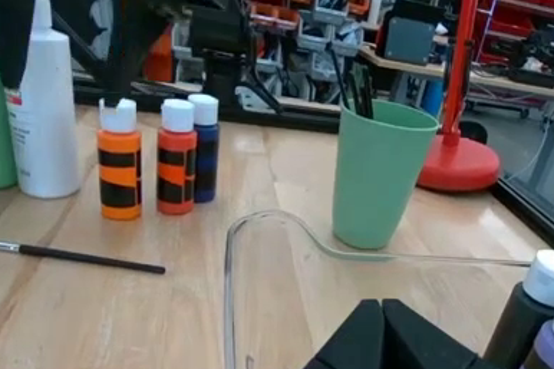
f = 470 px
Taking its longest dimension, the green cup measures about 5.3 inches.
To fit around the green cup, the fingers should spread 2.8 inches.
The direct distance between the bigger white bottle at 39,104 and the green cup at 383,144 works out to 10.7 inches.
